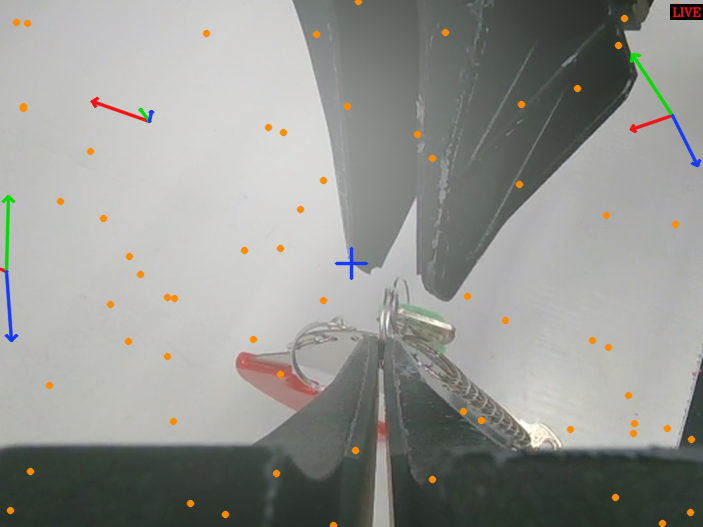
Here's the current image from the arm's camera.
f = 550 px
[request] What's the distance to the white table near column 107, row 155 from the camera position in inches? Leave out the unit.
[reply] 16.7
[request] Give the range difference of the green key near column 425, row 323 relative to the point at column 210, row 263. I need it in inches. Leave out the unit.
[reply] -7.5
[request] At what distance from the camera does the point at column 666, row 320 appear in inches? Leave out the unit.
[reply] 11.6
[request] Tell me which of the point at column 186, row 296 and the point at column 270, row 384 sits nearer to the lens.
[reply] point at column 270, row 384
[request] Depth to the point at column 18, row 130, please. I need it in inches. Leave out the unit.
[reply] 17.8
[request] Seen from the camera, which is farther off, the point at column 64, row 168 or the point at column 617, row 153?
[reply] point at column 64, row 168
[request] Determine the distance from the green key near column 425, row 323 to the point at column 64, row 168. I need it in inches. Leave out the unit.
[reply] 14.1
